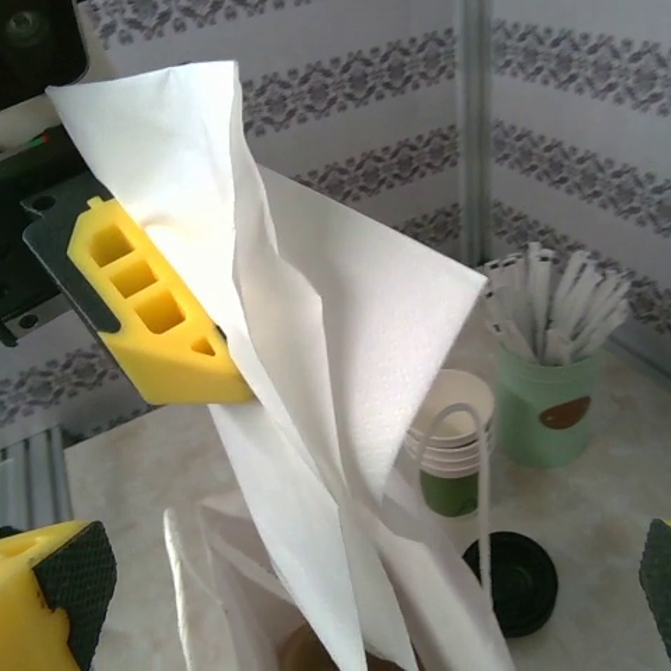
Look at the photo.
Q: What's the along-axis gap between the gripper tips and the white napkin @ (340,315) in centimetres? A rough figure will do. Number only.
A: 5
